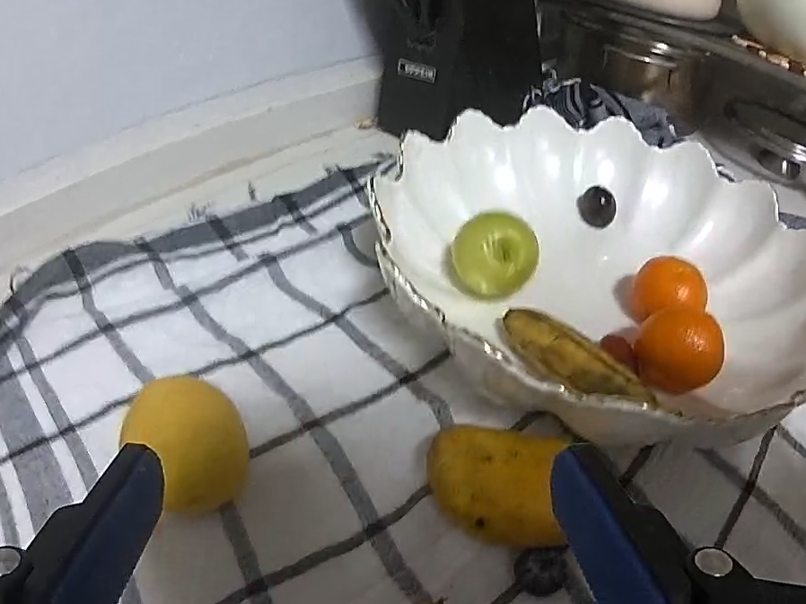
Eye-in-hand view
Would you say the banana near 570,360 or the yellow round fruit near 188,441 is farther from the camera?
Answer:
The banana is deeper.
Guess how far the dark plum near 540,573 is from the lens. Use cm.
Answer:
The depth is 18.4 centimetres.
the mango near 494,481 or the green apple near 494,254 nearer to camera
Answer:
It's the mango.
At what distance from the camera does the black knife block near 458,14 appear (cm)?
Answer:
About 39.9 centimetres from the camera.
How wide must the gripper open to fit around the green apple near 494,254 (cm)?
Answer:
Looks like 4.6 centimetres.
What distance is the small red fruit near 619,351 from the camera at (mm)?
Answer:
251 millimetres, roughly.
